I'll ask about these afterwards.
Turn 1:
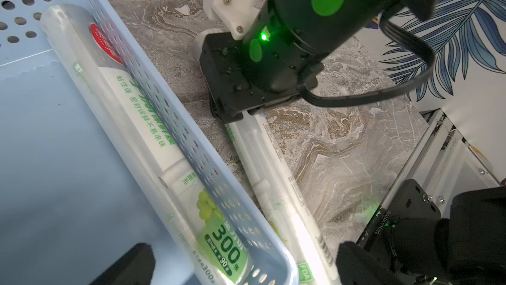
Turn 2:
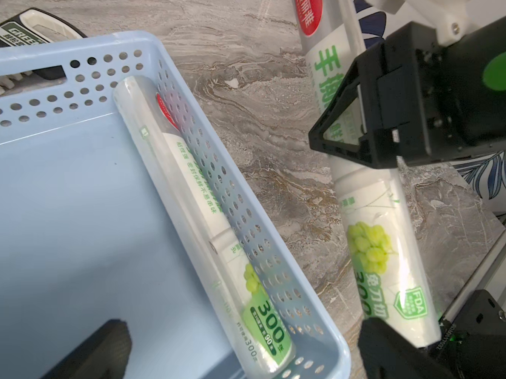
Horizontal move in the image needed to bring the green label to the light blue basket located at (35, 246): left.
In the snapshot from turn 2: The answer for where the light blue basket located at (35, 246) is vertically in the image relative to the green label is up.
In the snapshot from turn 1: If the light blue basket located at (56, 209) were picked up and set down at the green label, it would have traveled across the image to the right.
